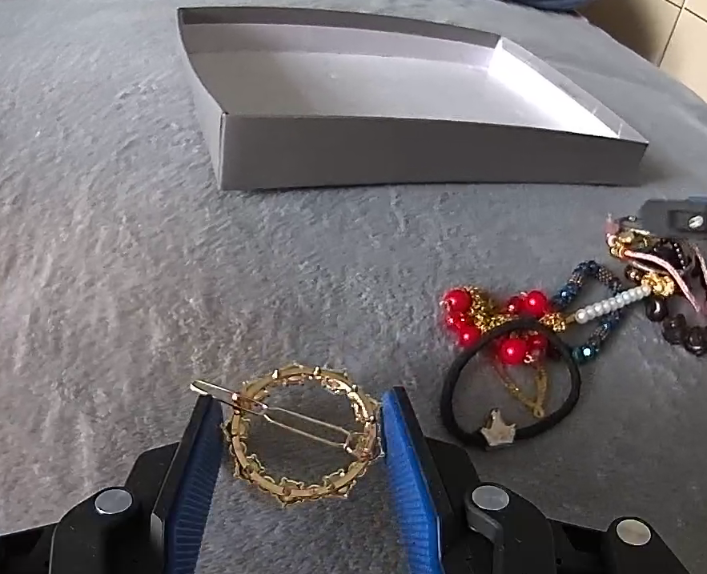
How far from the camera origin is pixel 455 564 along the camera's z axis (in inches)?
2.59

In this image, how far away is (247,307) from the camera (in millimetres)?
161

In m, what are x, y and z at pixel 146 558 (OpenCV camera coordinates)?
(-0.031, 0.043, 0.063)

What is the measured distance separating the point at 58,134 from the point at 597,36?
1.070m

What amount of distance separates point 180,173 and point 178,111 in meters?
0.064

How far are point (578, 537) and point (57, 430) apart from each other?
126mm

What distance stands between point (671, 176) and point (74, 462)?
465 millimetres

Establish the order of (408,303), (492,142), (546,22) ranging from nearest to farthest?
(408,303) → (492,142) → (546,22)

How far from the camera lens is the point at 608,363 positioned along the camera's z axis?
0.180 meters

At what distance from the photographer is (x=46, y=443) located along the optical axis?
0.354 ft

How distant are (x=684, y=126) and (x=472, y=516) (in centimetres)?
68.6

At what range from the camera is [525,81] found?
0.390 meters

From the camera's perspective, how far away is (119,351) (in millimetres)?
136

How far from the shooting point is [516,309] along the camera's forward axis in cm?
18.6

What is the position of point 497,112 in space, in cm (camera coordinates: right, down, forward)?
(11.0, -12.9, 34.3)

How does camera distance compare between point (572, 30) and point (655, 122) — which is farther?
point (572, 30)

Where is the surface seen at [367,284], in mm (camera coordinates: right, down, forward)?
(5, -1, 182)

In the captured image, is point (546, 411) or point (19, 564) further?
point (546, 411)

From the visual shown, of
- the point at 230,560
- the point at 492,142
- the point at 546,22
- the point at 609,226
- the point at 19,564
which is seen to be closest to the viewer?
the point at 19,564

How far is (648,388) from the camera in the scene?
174mm

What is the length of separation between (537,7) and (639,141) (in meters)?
0.920

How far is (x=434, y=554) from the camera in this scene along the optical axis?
6.8cm
